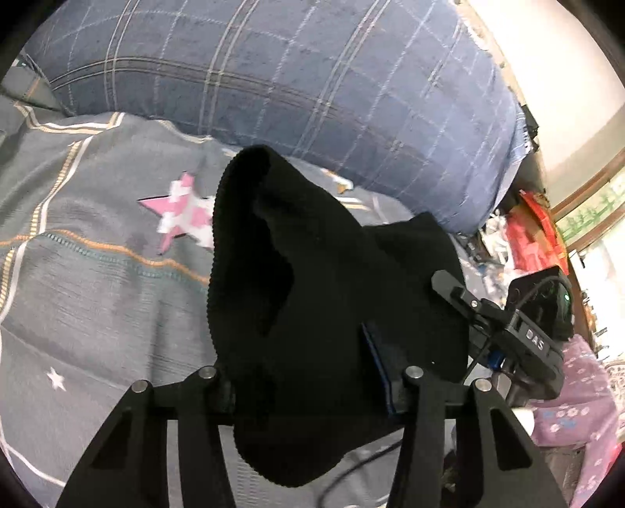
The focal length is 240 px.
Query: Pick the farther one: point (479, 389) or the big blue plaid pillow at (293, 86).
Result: That's the big blue plaid pillow at (293, 86).
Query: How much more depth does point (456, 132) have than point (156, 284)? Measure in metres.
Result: by 0.220 metres
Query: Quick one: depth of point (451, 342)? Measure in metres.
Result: Around 0.161 metres.
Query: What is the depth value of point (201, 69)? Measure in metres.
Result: I'd estimate 0.203 metres.
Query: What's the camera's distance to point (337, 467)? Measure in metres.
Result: About 0.156 metres.
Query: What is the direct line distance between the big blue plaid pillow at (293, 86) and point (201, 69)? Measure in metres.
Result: I get 0.126 metres.
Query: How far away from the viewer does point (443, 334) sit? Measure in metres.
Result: 0.161 metres or so.
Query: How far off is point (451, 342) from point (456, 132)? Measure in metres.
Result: About 0.429 metres.
